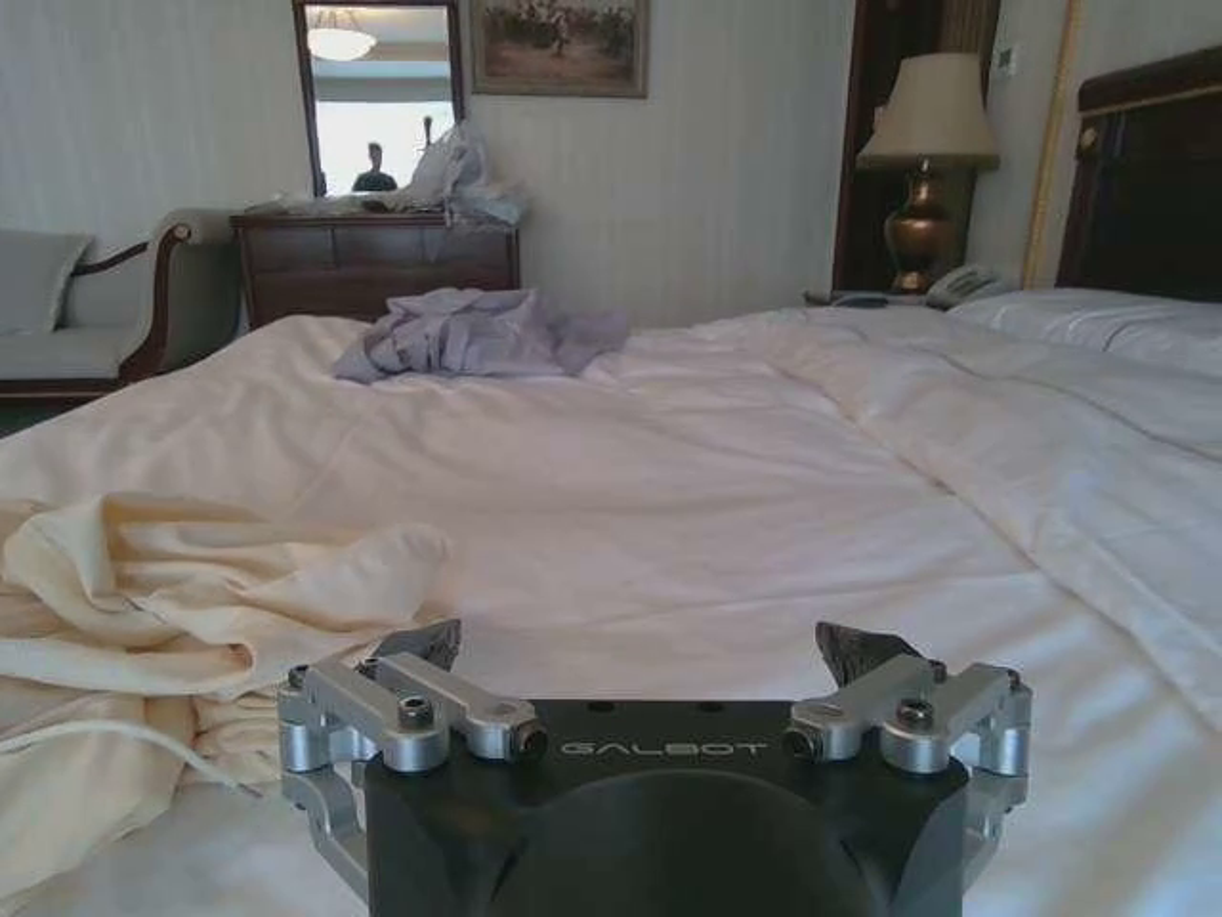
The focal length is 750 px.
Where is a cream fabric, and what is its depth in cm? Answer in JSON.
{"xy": [159, 612], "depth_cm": 37.9}
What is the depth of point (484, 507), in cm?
69.1
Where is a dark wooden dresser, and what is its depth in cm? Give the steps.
Position in the image: (308, 266)
Edge pixels: (244, 271), (516, 254)
Size in pixels = √((516 − 244)² + (271 − 254)²) = 273 px
Physical size ≈ 111.9 cm
Depth = focal length × physical size / size in pixels = 750 × 111.9 / 273 = 307.4 cm
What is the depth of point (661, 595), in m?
0.532
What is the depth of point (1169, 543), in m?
0.528
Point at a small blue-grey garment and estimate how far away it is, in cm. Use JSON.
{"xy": [455, 333], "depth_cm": 123.6}
